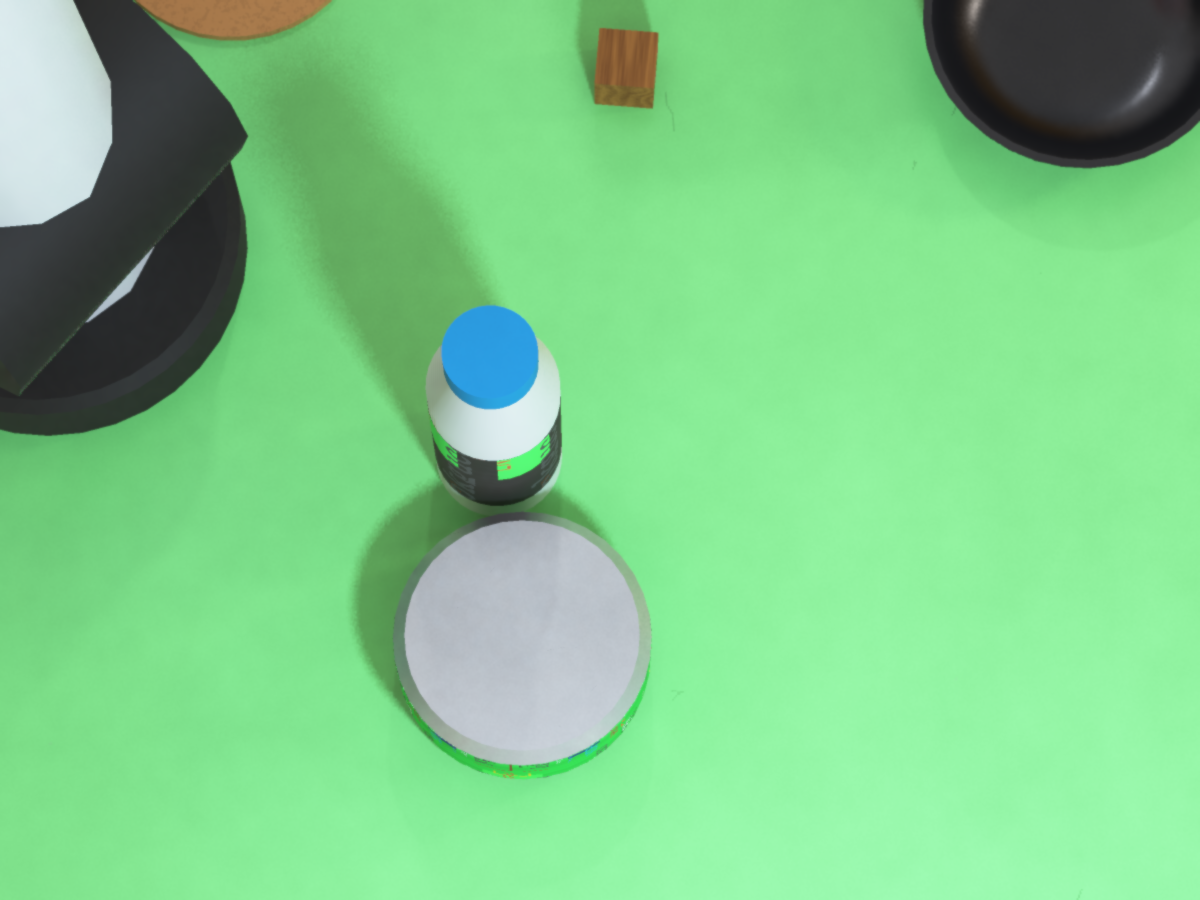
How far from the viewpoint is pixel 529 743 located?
49.17 inches

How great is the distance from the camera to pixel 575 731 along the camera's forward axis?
4.101ft

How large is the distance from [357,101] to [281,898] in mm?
280

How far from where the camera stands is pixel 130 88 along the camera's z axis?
3.936ft

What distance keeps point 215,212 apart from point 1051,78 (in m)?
0.29

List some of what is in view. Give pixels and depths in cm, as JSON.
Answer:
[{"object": "bottle", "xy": [495, 412], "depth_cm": 120.3}, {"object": "can", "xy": [522, 645], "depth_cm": 125.7}]

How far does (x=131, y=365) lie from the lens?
1282 millimetres

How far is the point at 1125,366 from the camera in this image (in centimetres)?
131.9

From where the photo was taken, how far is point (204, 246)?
4.241ft

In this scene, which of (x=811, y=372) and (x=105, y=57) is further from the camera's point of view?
(x=811, y=372)

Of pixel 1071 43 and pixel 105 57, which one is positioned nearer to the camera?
pixel 105 57

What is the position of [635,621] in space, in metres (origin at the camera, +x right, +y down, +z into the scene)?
(0.012, 0.056, 1.260)

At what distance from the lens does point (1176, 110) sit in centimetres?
132.9

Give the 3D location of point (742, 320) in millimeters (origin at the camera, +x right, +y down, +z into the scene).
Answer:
(49, -45, 1323)

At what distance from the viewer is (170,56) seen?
3.948 ft

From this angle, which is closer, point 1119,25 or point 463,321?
point 463,321

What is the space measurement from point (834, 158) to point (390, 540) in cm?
20.5

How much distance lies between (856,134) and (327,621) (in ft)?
0.82
